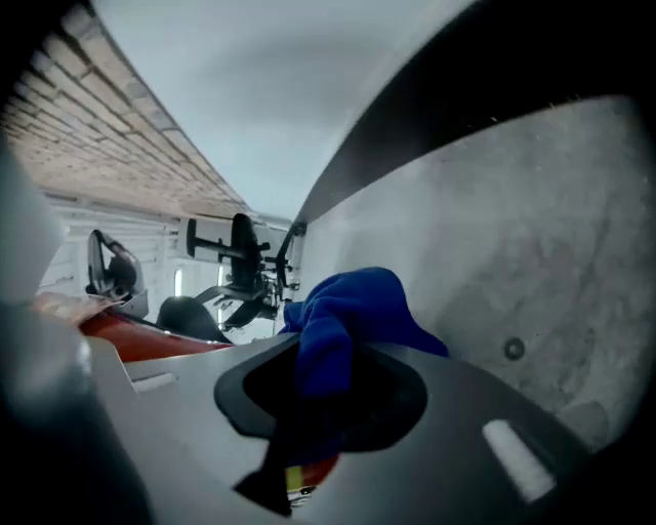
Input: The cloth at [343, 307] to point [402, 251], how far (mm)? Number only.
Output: 116
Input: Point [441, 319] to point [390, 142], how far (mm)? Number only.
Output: 186
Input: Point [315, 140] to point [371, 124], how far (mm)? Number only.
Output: 84
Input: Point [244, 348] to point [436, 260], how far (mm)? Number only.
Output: 163
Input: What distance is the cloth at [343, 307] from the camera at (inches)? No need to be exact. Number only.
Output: 4
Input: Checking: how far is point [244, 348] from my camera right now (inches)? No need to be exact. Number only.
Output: 3
